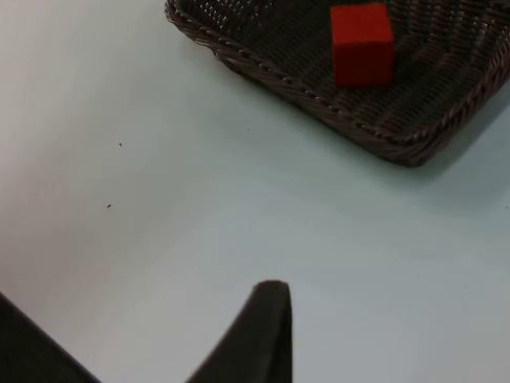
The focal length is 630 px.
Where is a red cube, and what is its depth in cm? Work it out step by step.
Location: (362, 25)
Edge pixels: (360, 5), (365, 86)
Apparent size = sqrt((365 - 360)**2 + (86 - 5)**2) = 81 px
Actual size ~ 6.8 cm
Depth = focal length * actual size / apparent size = 630 * 6.8 / 81 = 52.9 cm
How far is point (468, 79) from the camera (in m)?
0.545
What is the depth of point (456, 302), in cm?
42.4
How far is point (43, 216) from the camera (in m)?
0.496
